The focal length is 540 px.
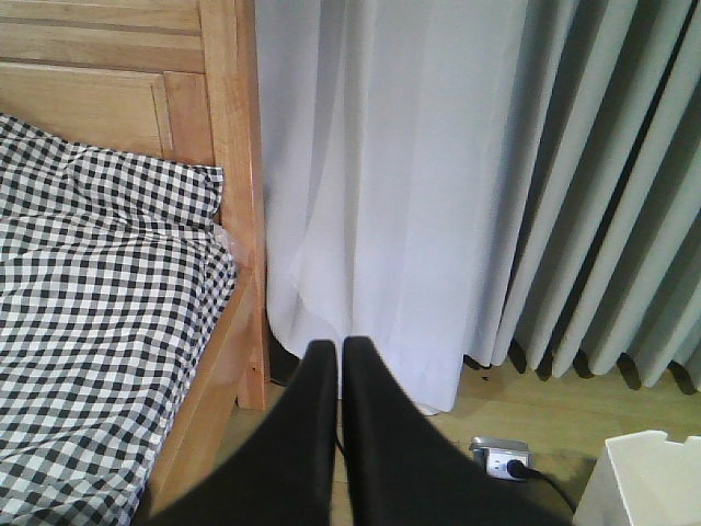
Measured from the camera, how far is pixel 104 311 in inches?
27.44

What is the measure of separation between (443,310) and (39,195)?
724 mm

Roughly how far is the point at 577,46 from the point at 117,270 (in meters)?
0.818

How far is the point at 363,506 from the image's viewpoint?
0.069 meters

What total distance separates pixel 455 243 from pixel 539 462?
1.741 ft

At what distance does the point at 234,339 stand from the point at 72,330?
0.923 feet

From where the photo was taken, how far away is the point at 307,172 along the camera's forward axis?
3.268ft

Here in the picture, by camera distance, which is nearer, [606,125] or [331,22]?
[331,22]

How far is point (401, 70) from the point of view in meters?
0.859

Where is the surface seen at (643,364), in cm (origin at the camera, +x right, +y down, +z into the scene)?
(72.4, 29.6, 129.7)

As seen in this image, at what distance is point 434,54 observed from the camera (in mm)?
860

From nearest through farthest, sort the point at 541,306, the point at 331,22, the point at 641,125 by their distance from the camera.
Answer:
the point at 331,22, the point at 641,125, the point at 541,306

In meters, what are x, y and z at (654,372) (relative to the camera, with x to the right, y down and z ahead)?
(0.736, 0.308, 1.272)

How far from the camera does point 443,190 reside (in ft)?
3.147

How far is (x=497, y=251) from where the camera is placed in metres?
1.134

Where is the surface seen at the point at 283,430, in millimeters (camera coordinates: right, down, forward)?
(-8, 28, 81)

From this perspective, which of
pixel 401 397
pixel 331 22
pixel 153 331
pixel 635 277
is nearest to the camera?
pixel 401 397

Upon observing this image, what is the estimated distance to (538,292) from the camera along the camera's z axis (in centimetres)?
124.1

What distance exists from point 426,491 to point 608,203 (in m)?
1.124

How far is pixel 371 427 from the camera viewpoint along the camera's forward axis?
0.081 meters

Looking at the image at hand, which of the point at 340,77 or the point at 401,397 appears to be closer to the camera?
the point at 401,397

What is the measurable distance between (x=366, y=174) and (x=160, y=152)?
34.2 centimetres

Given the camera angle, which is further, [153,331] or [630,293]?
[630,293]
